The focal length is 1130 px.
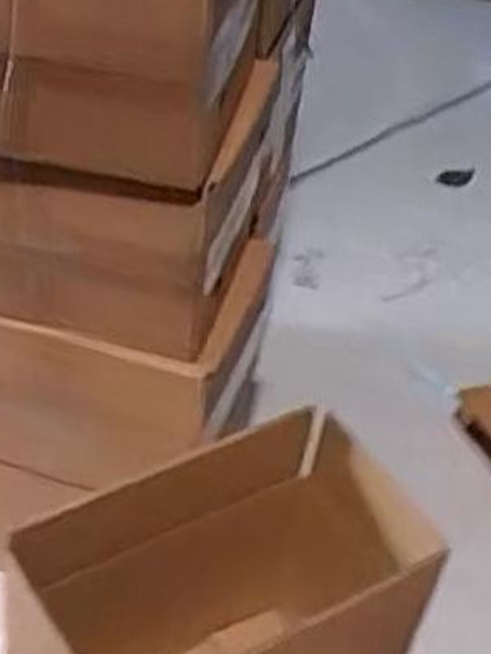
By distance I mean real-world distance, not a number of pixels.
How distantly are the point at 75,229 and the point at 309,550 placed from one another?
0.316 metres

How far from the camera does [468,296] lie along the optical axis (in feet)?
4.895

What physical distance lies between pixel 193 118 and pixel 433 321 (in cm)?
86.1

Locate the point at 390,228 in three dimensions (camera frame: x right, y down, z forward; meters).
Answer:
(0.188, -0.128, 1.477)

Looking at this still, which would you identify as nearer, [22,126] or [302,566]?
[22,126]

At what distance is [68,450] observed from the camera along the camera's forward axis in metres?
0.872

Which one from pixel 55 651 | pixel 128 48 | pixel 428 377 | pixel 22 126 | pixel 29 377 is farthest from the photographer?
pixel 428 377

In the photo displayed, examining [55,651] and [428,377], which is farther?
[428,377]

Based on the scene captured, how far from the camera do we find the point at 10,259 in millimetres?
764

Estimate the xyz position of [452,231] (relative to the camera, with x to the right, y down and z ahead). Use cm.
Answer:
(27.9, -12.9, 154.1)

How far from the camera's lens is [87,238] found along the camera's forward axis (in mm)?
732

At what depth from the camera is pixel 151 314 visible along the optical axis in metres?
0.764

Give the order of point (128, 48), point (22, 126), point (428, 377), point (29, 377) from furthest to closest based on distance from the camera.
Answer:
point (428, 377) > point (29, 377) > point (22, 126) > point (128, 48)

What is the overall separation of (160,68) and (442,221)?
979 millimetres

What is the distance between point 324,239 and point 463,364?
0.251 meters

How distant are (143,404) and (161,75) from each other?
286mm

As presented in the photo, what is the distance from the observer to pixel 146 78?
616mm

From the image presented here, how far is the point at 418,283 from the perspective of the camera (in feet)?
4.628

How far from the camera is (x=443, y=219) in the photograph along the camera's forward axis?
154.6 centimetres

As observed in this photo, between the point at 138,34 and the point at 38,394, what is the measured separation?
1.100 ft

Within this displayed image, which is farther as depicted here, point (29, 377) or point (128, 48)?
point (29, 377)

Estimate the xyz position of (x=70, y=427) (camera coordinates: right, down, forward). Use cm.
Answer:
(-13.3, 7.6, 85.7)

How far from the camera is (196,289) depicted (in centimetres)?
73.9
